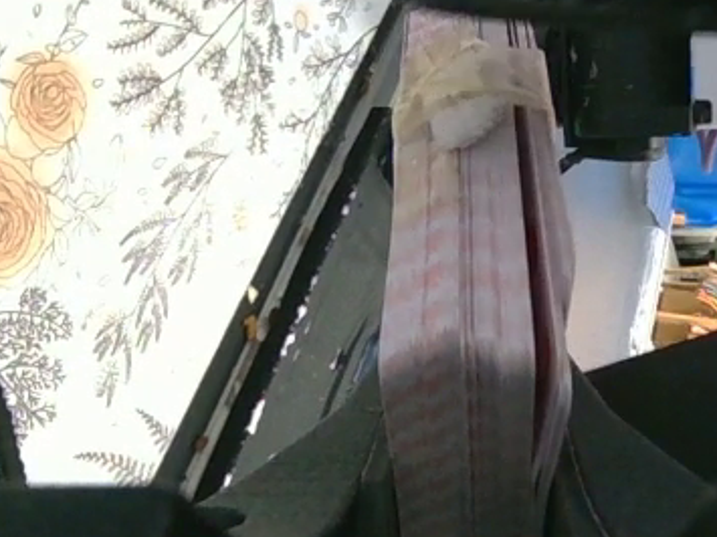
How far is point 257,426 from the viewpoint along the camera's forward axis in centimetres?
38.0

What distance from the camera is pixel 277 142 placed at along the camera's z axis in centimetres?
38.3

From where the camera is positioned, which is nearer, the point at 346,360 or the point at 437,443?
the point at 437,443

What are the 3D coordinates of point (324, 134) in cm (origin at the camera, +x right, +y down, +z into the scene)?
(-1.5, -6.3, 41.2)

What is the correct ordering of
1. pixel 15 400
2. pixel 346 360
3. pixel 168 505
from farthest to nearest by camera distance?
pixel 346 360 → pixel 15 400 → pixel 168 505

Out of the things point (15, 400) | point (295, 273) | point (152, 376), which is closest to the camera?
point (15, 400)

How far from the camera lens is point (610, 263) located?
2.659ft

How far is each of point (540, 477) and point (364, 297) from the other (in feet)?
1.149

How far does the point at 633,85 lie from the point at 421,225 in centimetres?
35.6

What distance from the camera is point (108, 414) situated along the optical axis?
312mm

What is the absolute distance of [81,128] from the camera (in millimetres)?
297

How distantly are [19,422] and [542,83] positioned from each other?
0.719 feet

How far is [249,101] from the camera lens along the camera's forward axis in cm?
36.5

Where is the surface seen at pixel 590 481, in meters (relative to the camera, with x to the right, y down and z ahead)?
(0.023, 0.021, 0.084)

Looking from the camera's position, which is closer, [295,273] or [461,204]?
[461,204]

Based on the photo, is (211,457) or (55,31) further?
(211,457)

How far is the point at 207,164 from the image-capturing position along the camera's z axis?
0.347 m

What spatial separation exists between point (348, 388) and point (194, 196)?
5.49 inches

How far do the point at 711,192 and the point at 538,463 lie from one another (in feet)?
3.022

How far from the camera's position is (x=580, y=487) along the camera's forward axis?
85 mm

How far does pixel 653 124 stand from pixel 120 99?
25.3 centimetres

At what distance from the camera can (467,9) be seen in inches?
3.52

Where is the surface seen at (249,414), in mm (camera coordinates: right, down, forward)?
(-44, 61, 375)
